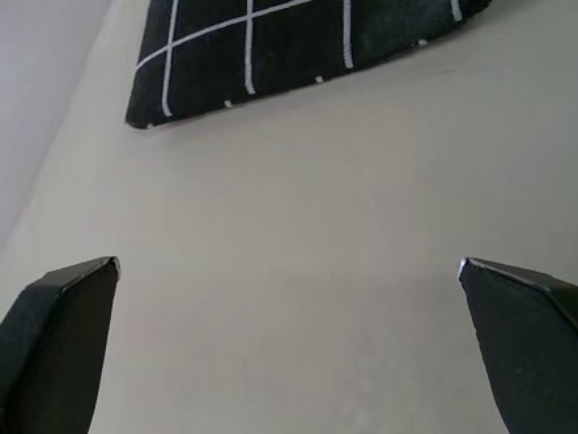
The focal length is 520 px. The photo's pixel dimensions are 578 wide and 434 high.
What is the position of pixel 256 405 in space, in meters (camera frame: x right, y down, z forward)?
(-0.009, 0.050, 0.134)

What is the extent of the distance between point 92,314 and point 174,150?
0.379 feet

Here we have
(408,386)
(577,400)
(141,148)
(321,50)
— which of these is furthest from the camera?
(141,148)

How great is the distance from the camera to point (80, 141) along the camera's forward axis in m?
0.222

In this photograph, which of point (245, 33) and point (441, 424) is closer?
point (441, 424)

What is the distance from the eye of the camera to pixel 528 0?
0.151 meters

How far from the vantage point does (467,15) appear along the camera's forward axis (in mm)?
153

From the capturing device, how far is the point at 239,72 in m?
0.184

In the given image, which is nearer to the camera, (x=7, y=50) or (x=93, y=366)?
(x=93, y=366)

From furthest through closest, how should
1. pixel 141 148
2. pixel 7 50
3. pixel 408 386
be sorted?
1. pixel 7 50
2. pixel 141 148
3. pixel 408 386

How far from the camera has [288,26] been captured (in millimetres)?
179

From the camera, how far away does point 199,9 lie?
0.200 metres

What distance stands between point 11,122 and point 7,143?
0.045ft

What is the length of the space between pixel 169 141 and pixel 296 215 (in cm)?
6.8

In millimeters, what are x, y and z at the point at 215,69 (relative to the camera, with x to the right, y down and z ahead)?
(-27, -53, 188)

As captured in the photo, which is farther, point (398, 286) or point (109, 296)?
point (398, 286)

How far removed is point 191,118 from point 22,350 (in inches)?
5.63

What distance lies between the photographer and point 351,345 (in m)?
0.130

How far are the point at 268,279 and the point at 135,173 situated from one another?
0.079m

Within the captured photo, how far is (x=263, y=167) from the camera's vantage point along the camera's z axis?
0.167 meters

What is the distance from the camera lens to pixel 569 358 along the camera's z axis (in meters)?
0.073

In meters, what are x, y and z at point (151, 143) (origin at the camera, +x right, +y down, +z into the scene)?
(-0.054, -0.029, 0.199)
